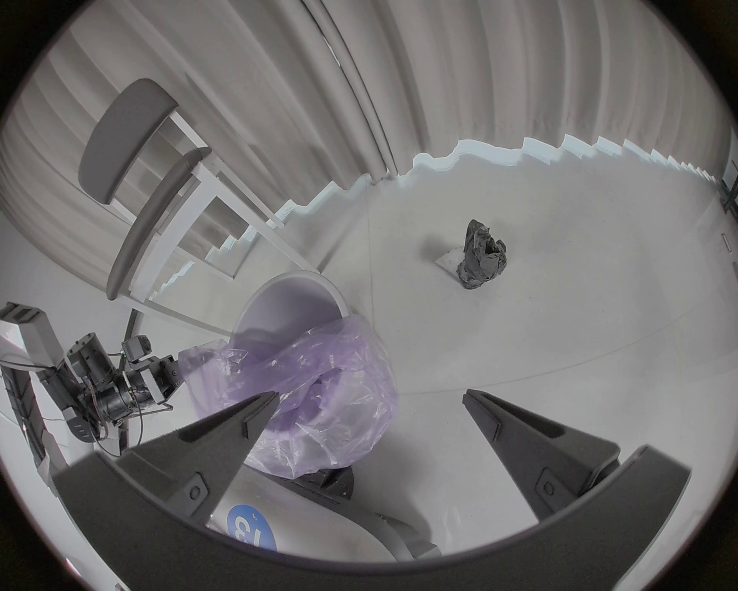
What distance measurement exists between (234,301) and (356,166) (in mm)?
714

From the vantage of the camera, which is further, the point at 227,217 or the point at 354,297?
the point at 227,217

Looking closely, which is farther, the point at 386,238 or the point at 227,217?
the point at 227,217

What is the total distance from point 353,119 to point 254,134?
31.9cm

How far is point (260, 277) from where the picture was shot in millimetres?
708

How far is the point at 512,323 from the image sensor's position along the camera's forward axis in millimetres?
351

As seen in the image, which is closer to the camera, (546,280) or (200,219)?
(546,280)

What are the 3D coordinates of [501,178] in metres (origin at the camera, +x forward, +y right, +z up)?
(0.497, 0.415, 0.369)

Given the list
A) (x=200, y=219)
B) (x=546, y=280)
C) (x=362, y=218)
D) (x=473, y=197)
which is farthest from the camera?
(x=200, y=219)

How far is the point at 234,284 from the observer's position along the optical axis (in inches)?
30.16

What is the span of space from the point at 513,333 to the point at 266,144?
867mm

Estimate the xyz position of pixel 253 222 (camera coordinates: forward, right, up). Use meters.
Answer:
(0.380, -0.252, 0.160)

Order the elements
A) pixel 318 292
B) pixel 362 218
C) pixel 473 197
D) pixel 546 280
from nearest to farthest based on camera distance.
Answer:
pixel 318 292
pixel 546 280
pixel 473 197
pixel 362 218

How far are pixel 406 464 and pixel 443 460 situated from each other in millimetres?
74

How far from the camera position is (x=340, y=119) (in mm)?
479

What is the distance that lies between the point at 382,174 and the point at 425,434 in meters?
0.76

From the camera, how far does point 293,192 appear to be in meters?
0.68

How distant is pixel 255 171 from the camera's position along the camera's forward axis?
2.130 ft

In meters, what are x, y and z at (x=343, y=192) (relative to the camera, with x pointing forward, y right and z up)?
(0.731, -0.102, 0.406)

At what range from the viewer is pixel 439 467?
29.4 cm

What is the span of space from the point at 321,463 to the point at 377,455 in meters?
0.25

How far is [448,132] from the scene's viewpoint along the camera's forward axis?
497mm

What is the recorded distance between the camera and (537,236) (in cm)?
39.1
